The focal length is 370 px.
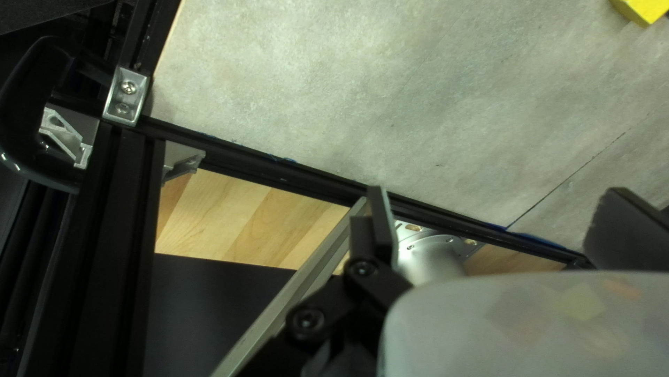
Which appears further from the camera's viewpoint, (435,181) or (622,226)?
(435,181)

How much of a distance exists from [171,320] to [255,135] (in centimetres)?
30.6

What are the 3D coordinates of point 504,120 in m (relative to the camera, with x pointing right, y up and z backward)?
(0.169, 0.067, -0.367)

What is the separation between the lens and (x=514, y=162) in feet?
1.381

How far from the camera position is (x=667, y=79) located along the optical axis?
0.388 m

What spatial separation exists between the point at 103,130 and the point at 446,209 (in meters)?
0.364

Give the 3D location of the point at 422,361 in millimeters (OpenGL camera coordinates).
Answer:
(16, -31, -66)

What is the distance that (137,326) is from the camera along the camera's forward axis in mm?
160

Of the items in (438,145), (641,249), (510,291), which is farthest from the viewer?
(438,145)

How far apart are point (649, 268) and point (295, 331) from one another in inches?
4.50

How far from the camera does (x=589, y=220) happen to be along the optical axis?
1.922 ft

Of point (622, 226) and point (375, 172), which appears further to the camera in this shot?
point (375, 172)

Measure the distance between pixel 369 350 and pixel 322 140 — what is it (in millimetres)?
234

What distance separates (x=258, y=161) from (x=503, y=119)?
0.242 m

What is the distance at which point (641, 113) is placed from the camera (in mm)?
418

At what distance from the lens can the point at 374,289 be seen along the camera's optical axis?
0.321 ft

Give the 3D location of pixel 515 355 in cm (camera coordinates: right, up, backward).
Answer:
(3.1, -2.9, -6.4)

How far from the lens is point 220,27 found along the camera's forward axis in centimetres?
23.3

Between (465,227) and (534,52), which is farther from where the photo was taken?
(465,227)

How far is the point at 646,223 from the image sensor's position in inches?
4.81

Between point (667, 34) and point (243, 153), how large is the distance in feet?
1.306

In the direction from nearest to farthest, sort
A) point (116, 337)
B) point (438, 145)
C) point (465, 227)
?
point (116, 337) → point (438, 145) → point (465, 227)

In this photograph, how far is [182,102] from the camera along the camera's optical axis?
10.34 inches
